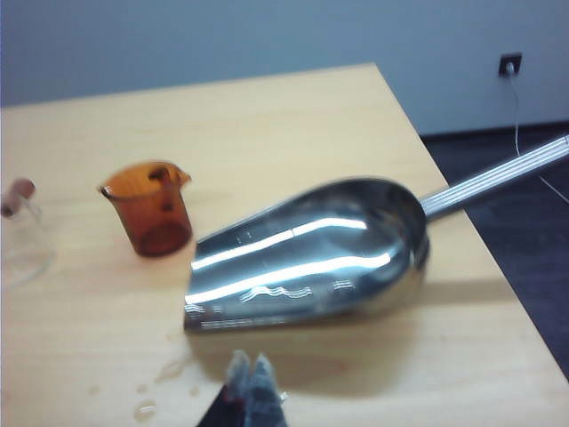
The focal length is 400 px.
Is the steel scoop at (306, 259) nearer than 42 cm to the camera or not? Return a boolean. True
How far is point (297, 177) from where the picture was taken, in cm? 41.2 cm.
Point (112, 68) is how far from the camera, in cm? 174.8 cm.
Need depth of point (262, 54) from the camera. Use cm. 174.2 cm.
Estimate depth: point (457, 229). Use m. 0.321 m.
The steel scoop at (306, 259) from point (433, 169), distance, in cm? 18.6 cm.
